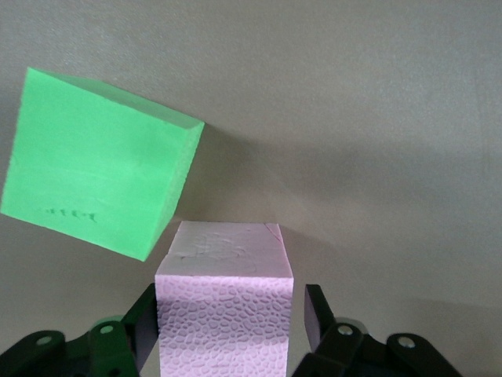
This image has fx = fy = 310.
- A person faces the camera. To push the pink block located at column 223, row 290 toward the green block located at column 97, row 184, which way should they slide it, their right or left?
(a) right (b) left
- (a) right
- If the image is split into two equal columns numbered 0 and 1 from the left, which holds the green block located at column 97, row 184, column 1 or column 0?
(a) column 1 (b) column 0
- (b) column 0
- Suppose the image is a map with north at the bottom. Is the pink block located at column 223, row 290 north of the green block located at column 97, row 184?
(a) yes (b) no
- (a) yes
